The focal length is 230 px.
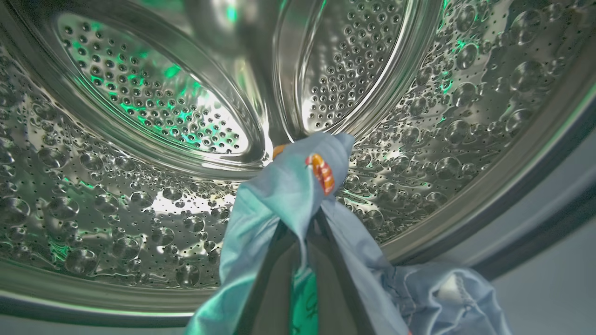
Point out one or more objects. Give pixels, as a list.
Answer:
- light blue garment [289, 186]

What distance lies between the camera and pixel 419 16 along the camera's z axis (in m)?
0.264

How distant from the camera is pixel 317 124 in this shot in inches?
13.89

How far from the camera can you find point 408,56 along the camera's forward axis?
0.289 meters

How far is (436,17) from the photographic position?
0.833 feet

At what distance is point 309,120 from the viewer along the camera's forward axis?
1.133 feet

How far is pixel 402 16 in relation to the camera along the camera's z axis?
10.71 inches

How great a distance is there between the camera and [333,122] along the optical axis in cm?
34.6

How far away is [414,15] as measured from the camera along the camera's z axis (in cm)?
26.7
